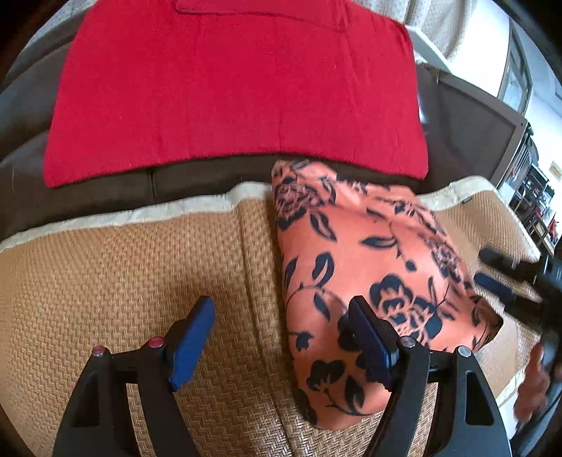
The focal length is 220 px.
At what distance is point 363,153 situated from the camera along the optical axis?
384 mm

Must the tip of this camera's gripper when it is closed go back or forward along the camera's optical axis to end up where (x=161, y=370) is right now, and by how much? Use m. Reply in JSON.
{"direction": "back", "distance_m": 0.074}

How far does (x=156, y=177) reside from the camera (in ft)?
0.96

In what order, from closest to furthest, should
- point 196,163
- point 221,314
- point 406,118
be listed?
point 221,314 < point 196,163 < point 406,118

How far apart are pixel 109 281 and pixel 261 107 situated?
32.9 centimetres

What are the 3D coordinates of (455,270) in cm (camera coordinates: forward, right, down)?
(15.7, 17.0, 3.0)

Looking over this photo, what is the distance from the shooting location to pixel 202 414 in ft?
0.39

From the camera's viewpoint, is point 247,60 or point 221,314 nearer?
point 221,314

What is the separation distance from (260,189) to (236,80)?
0.19 m

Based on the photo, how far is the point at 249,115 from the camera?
30.0 centimetres

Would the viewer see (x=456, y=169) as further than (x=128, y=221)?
Yes

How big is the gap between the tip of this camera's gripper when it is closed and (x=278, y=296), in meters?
0.06

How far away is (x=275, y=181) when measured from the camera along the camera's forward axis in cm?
24.4

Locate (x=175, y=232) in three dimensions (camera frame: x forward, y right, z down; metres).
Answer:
(0.243, -0.129, -0.010)

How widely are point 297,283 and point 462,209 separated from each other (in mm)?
519

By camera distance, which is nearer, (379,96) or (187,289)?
(187,289)

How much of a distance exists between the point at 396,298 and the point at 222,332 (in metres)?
0.14

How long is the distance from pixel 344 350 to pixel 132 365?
11.6 centimetres

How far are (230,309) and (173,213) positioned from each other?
17.3 cm

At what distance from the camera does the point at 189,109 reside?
0.27 metres

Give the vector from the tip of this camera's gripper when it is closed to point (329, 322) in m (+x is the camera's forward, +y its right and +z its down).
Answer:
(0.002, 0.033, 0.020)

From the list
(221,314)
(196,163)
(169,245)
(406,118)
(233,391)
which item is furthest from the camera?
(406,118)

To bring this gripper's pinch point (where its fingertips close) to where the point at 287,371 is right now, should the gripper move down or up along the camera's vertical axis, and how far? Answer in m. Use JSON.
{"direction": "down", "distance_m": 0.067}

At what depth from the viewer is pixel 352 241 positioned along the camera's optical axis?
0.17m

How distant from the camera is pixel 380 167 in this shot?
408 mm

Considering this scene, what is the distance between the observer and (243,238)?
0.24 m

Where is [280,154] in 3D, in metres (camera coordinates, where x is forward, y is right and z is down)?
(0.338, 0.001, -0.142)
